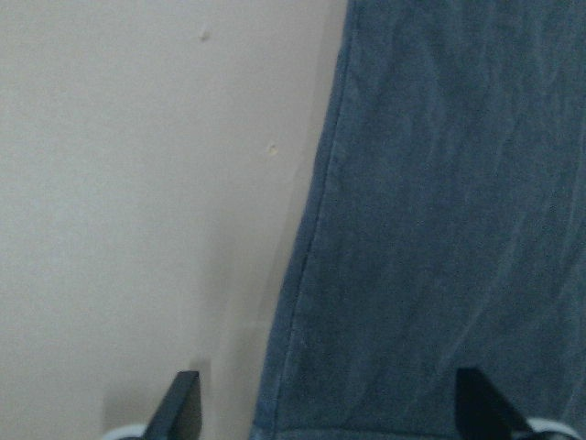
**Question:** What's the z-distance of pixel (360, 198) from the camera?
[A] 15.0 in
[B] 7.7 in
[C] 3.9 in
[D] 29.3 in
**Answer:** B

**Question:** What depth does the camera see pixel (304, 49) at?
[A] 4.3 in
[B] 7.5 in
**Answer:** B

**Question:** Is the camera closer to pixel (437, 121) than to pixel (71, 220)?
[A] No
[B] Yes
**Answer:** A

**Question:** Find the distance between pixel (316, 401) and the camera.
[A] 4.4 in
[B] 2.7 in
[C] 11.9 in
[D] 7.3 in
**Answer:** D

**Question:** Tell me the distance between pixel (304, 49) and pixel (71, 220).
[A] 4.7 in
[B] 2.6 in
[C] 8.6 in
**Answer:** A

